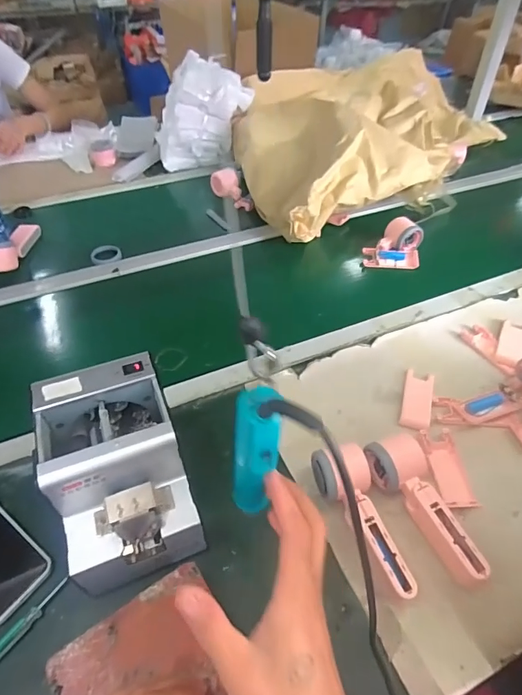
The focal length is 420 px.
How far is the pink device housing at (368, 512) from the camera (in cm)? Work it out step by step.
Edges: (344, 444), (406, 599)
True size ≈ 18.1 cm
Apparent size = √((406 − 344)² + (599 − 444)²) = 167 px
Depth = focal length × true size / apparent size = 420 × 18.1 / 167 = 45.5 cm
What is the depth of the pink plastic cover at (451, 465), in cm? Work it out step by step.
Edges: (423, 431), (455, 508)
True size ≈ 10.4 cm
Apparent size = √((455 − 423)² + (508 − 431)²) = 83 px
Depth = focal length × true size / apparent size = 420 × 10.4 / 83 = 52.6 cm
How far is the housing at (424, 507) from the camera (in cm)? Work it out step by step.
Edges: (385, 437), (469, 586)
True size ≈ 18.9 cm
Apparent size = √((469 − 385)² + (586 − 437)²) = 171 px
Depth = focal length × true size / apparent size = 420 × 18.9 / 171 = 46.4 cm
